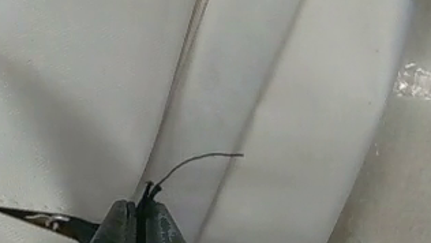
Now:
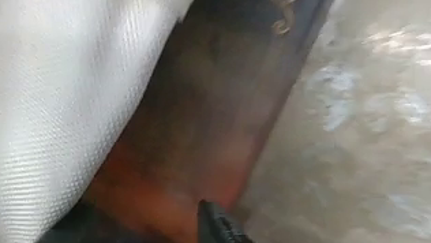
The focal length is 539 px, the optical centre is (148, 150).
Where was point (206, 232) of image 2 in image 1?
on the gripper
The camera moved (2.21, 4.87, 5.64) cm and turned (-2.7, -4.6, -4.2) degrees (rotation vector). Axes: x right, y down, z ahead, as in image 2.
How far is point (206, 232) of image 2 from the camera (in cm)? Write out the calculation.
Match in image 1: it moves with the camera, so can't triangulate
Depth by eye ≈ 12.9 cm
